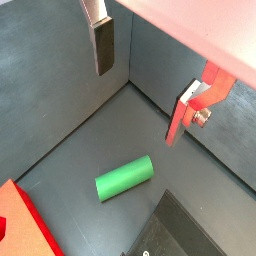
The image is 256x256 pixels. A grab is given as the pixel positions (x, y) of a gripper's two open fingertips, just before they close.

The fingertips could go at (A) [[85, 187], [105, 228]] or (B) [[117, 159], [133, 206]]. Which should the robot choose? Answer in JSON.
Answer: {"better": "B", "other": "slips"}

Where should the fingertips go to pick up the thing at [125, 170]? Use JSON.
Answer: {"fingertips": [[120, 165], [130, 198]]}

